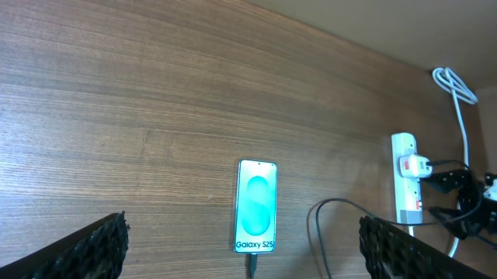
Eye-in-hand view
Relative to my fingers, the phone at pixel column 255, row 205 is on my right.
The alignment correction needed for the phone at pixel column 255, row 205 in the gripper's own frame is 1.1 cm right and 20.2 cm down.
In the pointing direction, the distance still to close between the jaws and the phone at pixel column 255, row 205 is 24.8 cm.
